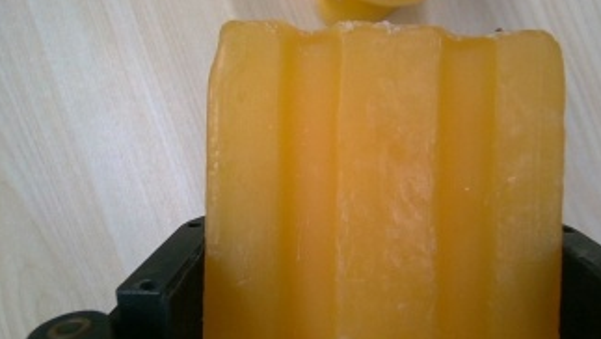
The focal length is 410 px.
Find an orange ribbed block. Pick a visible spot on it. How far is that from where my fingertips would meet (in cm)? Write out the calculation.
Where the fingertips would meet: pixel (364, 237), depth ≈ 11.2 cm
Orange ribbed block: pixel (386, 127), depth ≈ 7.4 cm
Ahead = object depth − fingertip depth = 7.4 − 11.2 = -3.8 cm
Right of the fingertips ≈ 0.1 cm
Down from the fingertips ≈ -2.3 cm
Total distance = √(ahead² + right² + down²) = √((-3.8)² + 0.1² + (-2.3)²) = 4.4 cm
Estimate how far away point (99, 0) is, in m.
0.17
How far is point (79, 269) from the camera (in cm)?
16.6
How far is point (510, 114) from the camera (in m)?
0.07
